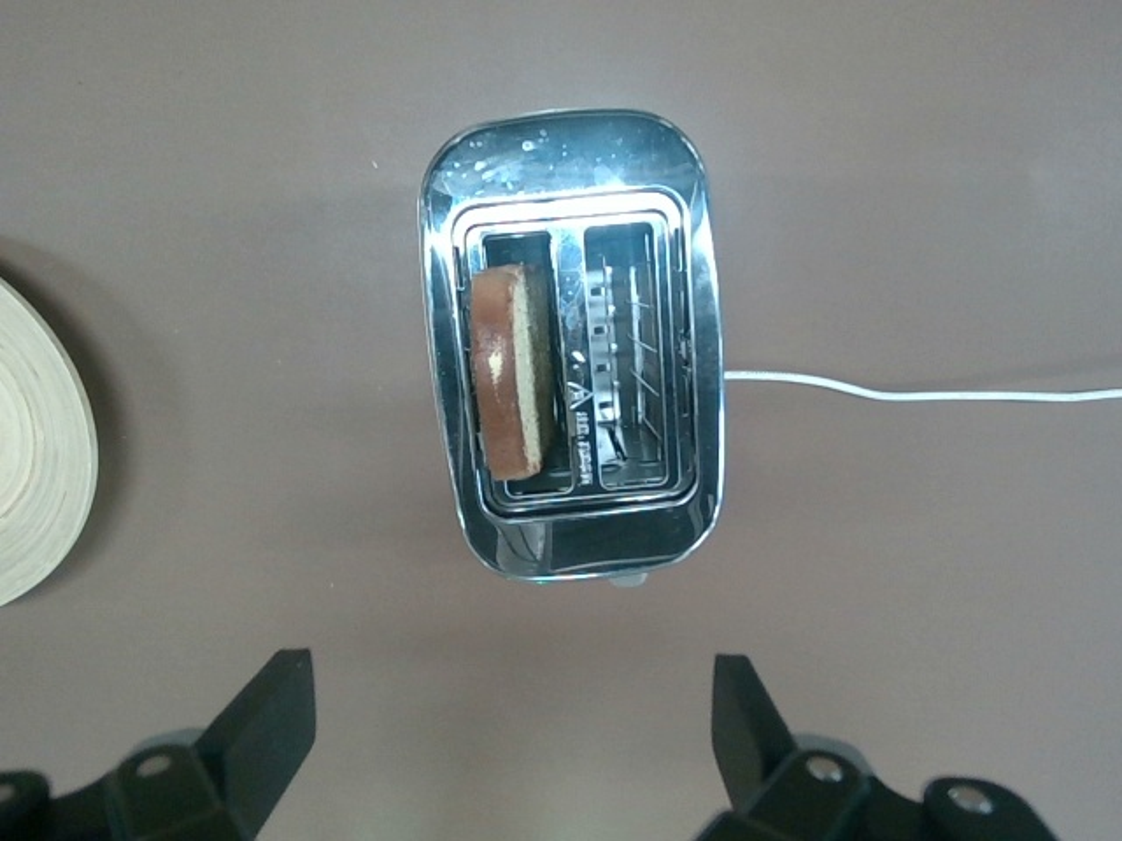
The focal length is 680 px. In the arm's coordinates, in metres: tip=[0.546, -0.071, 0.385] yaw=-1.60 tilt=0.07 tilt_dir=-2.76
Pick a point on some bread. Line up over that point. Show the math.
Bread: pixel (512, 367)
Where the gripper would land: (530, 482)
Error right in the image ≈ -0.006 m
Error up in the image ≈ 0.059 m
Image right, in the arm's axes = (cos(yaw), sin(yaw)) = (cos(-1.60), sin(-1.60)) = (-0.029, -1.000)
Image up, in the arm's axes = (-sin(yaw), cos(yaw)) = (1.000, -0.029)
Move = error right · image right + error up · image up = -0.006 · (-0.029, -1.000) + 0.059 · (1.000, -0.029) = (0.059, 0.004) m
Goal = tip + move = (0.546, -0.071) + (0.059, 0.004) = (0.605, -0.067) m
Length of the move = √(0.059² + 0.004²) = 0.059 m
Lined up before moving (within 0.02 m)? 0.059 ≥ 0.02, so no
